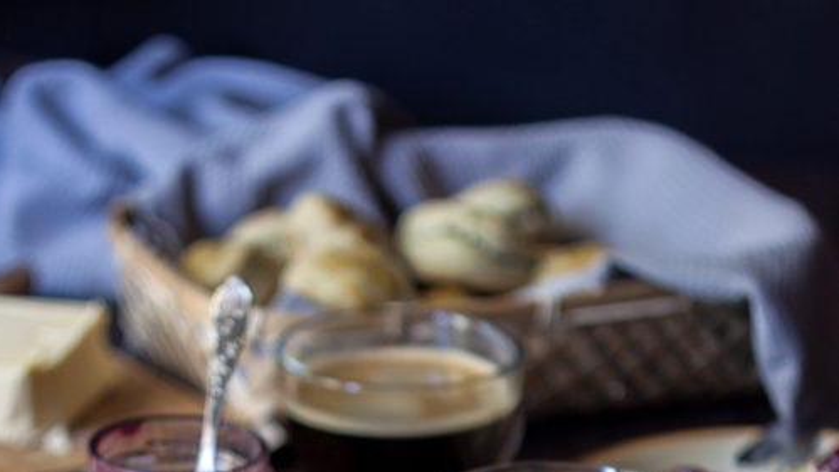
Prompt: What's the camera's distance to the block of butter, in centimeters?
Response: ~89.1 cm

Prompt: In this picture, how far from the camera is the wicker basket, in centimeters?
Response: ~92.6 cm

Prompt: Which has more distance from the camera: point <429, 239> or point <46, 249>?
Response: point <46, 249>

Prompt: What's the distance from my viewpoint to point <678, 187>, in centimeters?
Response: ~104.1 cm

